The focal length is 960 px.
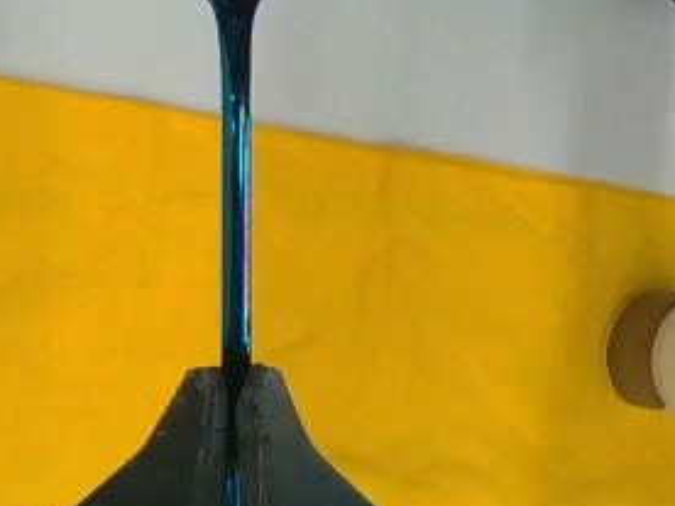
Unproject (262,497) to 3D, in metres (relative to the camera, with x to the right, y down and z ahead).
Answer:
(-0.007, 0.024, 0.092)

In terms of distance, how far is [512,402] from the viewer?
512mm

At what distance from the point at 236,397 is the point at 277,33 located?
0.344 meters

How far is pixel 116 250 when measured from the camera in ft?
1.345

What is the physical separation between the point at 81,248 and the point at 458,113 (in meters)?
0.207

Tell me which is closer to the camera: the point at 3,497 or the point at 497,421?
the point at 3,497

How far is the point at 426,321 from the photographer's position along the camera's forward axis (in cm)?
48.7

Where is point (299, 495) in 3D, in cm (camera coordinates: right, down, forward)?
(-0.4, 2.4, 9.3)

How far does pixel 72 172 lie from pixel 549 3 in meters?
0.276

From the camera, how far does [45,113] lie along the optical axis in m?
0.395

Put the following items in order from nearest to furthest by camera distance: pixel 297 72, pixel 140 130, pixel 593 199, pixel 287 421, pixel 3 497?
pixel 287 421
pixel 3 497
pixel 140 130
pixel 297 72
pixel 593 199

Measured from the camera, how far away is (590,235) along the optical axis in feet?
1.760

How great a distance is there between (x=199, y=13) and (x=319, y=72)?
0.065m

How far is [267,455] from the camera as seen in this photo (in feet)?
0.339

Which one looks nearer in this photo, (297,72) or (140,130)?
(140,130)

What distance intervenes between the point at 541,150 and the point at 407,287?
0.365ft

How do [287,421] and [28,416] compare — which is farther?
[28,416]

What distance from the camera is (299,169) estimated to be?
0.452 m

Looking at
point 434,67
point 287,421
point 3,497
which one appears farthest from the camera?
point 434,67

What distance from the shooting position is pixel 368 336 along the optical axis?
0.470 metres

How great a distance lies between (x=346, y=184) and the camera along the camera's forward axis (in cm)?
46.5

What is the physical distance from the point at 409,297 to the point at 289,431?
0.370m

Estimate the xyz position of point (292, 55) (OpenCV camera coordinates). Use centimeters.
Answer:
(-2.2, -9.3, 45.3)
